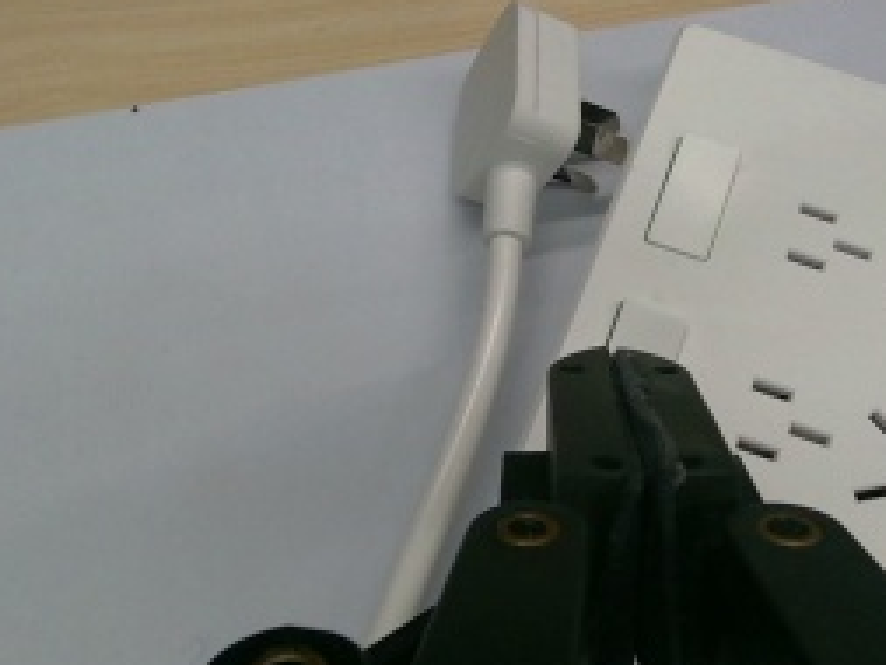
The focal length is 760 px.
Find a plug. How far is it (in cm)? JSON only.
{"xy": [527, 120], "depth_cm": 15.7}
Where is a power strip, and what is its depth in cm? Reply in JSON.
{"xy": [800, 271], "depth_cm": 15.8}
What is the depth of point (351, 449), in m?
0.162
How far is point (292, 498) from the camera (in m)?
0.158
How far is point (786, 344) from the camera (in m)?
0.151
